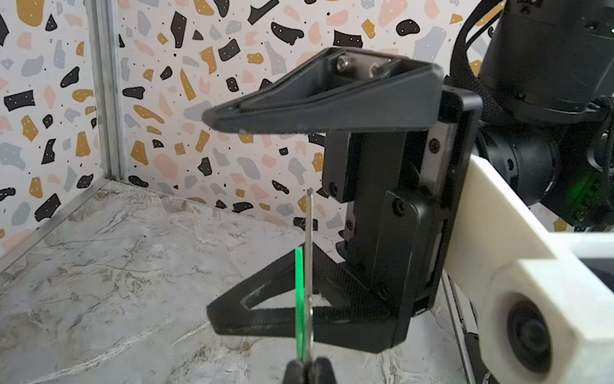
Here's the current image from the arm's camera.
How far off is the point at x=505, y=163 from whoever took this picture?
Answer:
0.185 m
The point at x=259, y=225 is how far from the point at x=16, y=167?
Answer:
0.413 m
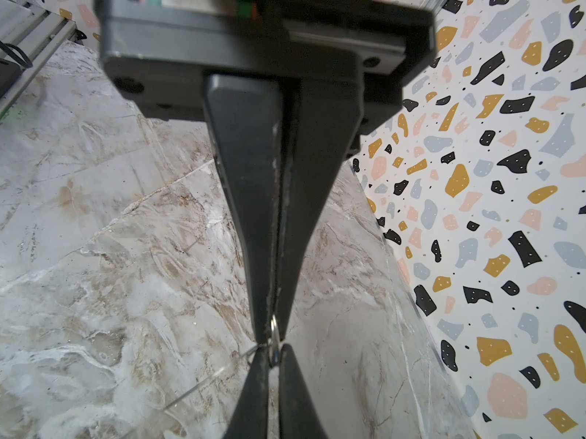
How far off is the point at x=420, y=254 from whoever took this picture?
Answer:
0.579 m
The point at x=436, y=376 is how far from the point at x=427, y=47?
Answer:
0.523 m
